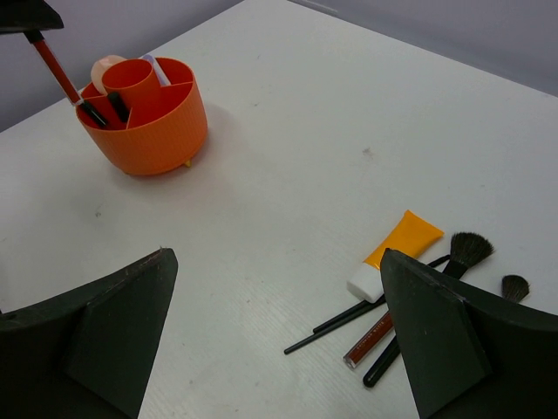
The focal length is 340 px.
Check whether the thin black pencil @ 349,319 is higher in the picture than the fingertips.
No.

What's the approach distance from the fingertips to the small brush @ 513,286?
73 mm.

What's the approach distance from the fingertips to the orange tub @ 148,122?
268 mm.

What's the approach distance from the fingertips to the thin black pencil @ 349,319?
52 mm.

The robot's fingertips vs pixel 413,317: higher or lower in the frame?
Higher.

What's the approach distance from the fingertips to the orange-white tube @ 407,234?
135 mm.

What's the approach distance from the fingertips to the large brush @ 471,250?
111 mm.

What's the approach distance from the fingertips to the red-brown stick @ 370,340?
30 mm.

